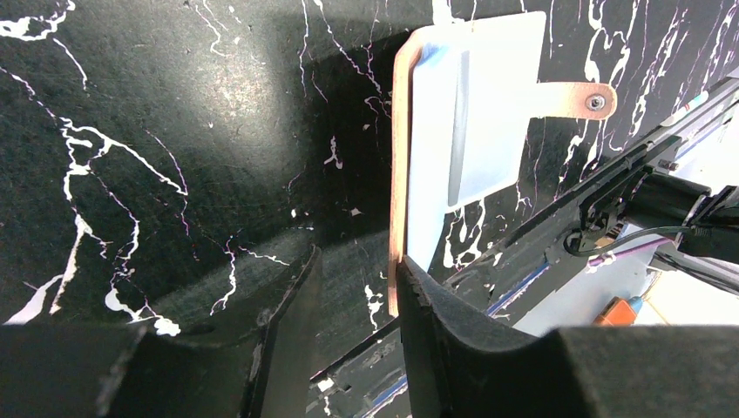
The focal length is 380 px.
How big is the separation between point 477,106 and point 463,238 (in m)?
0.099

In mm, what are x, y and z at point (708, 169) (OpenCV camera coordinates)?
(550, -69, 592)

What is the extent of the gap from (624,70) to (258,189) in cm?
30.8

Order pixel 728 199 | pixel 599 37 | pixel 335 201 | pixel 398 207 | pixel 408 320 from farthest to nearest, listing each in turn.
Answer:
1. pixel 728 199
2. pixel 599 37
3. pixel 335 201
4. pixel 398 207
5. pixel 408 320

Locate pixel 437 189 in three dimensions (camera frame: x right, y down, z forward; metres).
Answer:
(0.038, -0.012, 0.193)

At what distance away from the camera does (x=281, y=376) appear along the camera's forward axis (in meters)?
0.080

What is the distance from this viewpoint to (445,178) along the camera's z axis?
0.656 feet

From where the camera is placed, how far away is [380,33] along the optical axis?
15.4 cm

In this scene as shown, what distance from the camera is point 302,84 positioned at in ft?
0.471

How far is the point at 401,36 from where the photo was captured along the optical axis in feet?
0.527

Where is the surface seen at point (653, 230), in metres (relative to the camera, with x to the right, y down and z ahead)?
(0.301, 0.018, 0.385)

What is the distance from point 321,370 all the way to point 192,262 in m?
0.119

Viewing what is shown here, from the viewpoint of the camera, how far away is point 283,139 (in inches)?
5.86

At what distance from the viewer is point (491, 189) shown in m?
0.239

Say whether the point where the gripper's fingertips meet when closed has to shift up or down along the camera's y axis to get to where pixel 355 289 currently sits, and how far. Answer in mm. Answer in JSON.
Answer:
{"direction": "down", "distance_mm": 26}

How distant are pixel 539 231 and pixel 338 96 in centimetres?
25.1

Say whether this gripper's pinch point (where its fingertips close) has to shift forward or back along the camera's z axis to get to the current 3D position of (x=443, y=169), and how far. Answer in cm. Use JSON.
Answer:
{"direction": "forward", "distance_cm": 4.5}

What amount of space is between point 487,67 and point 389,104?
0.057 metres

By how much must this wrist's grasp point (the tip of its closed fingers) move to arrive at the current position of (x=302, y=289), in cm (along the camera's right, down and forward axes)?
(-1.4, 0.4, -4.4)

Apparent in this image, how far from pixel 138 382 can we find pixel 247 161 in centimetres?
11.7

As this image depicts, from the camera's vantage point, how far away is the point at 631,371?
0.102ft

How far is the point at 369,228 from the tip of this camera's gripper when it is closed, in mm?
51

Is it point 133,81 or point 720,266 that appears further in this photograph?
point 720,266

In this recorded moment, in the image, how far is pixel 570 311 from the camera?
498mm

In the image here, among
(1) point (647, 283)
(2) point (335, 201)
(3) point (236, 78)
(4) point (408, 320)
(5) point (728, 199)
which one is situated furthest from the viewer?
(1) point (647, 283)

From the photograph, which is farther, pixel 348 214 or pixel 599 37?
pixel 599 37

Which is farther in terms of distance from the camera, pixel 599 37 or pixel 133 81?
pixel 599 37
